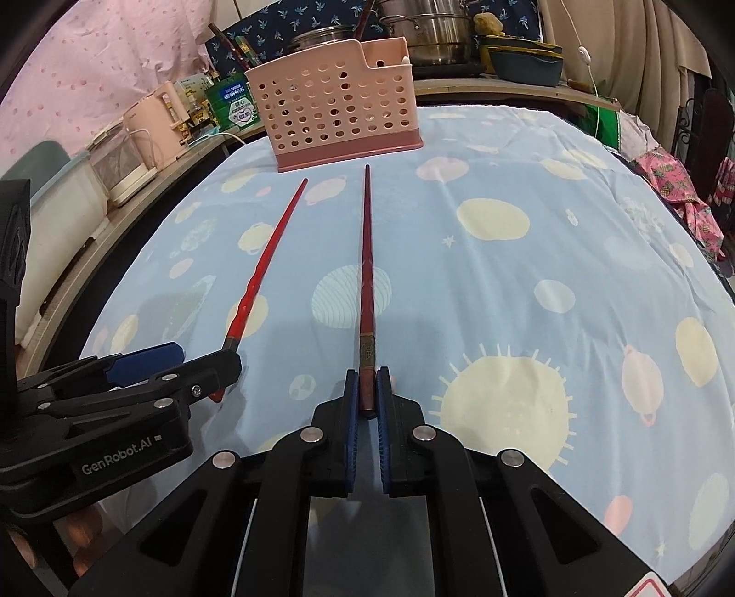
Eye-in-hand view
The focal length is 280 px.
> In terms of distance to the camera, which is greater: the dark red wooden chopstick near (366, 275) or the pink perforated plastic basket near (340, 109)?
The pink perforated plastic basket is further.
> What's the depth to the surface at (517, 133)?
11.3 inches, roughly.
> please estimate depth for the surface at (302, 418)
Close to 4.8 inches.
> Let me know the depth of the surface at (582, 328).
4.5 inches or so.
